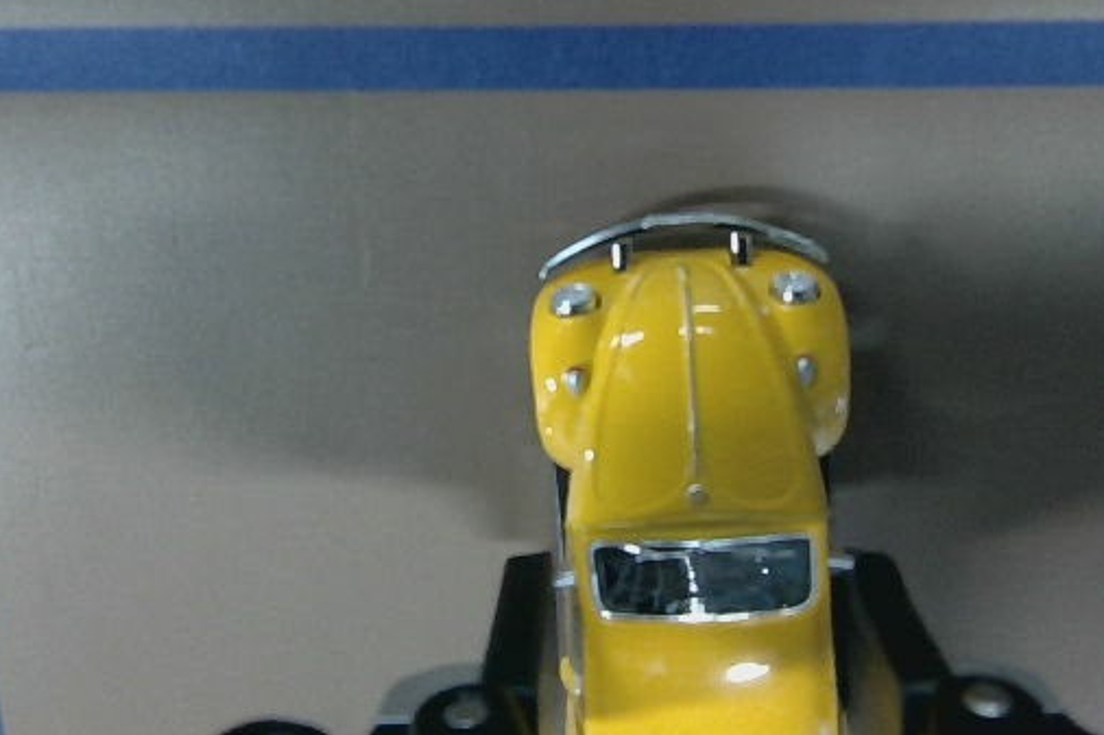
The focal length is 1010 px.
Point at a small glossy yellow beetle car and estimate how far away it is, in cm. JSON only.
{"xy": [688, 330], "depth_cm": 14.2}
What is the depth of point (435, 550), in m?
0.183
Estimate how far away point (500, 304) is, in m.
0.171
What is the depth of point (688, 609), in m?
0.136
